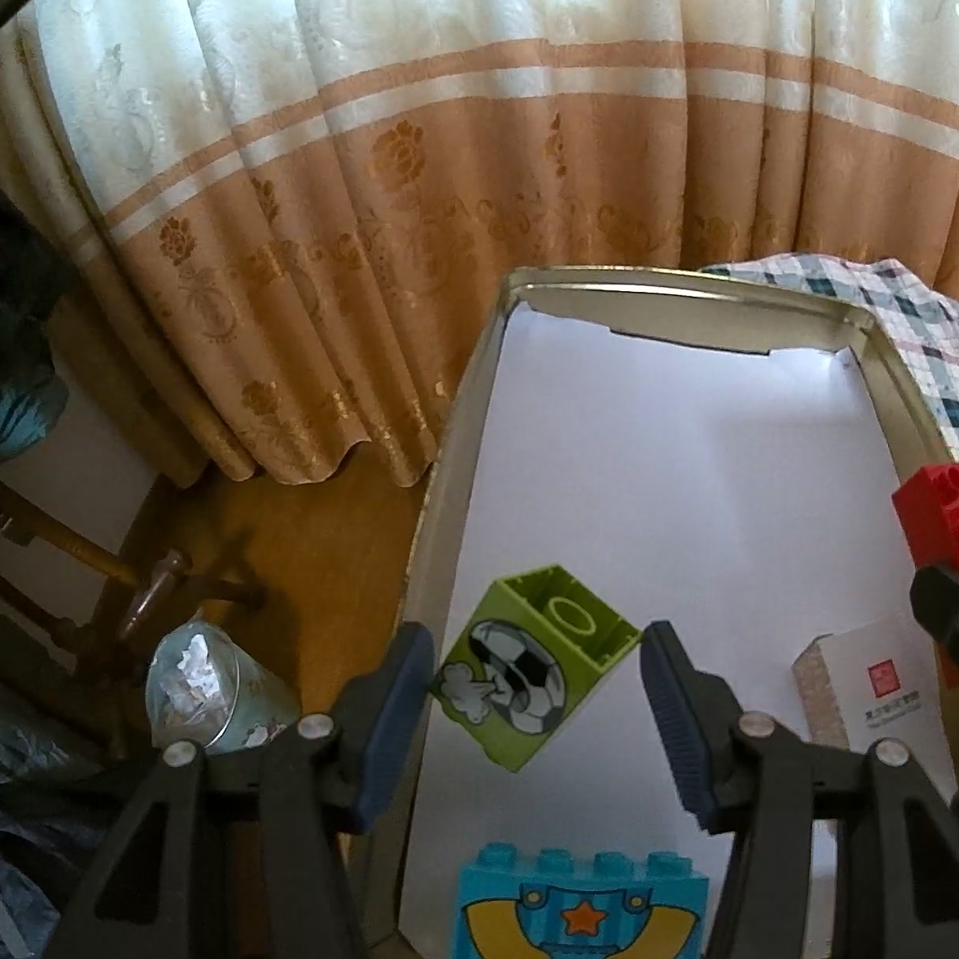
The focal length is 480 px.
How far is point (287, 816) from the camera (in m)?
0.05
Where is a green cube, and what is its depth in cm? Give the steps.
Position in the image: (541, 639)
Endpoints: (474, 612), (577, 706)
Size in pixels = sqrt((577 - 474)^2 + (706 - 612)^2) = 139 px
Real size ≈ 3.0 cm
Distance from the camera = focal length * real size / size in pixels = 480 * 3.0 / 139 = 10.4 cm
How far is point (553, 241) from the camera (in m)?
0.47
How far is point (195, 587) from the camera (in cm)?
69.9
